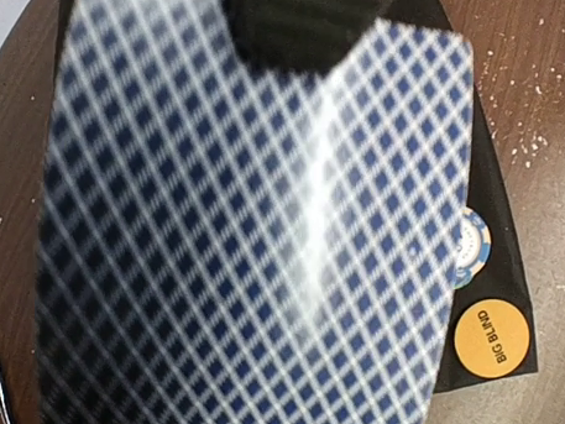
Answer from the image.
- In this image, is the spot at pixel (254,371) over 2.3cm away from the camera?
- Yes.
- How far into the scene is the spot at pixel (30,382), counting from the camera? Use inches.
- 12.2in.
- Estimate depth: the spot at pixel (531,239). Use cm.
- 24.4cm.
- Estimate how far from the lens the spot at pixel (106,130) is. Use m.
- 0.051m.
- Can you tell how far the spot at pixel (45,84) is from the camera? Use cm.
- 38.2cm.
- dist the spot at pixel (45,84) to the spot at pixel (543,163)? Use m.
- 0.466m.
